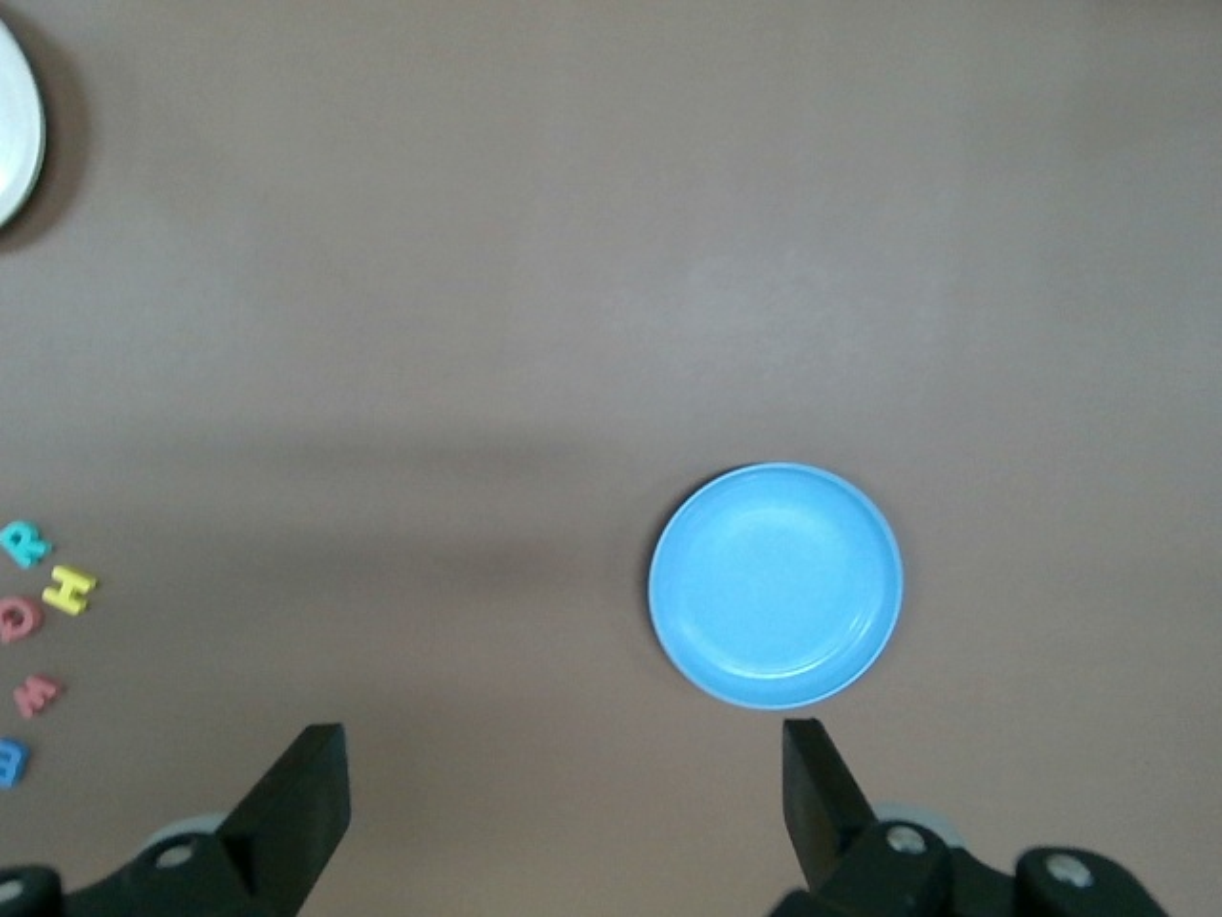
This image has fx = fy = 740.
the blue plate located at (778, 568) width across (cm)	19.7
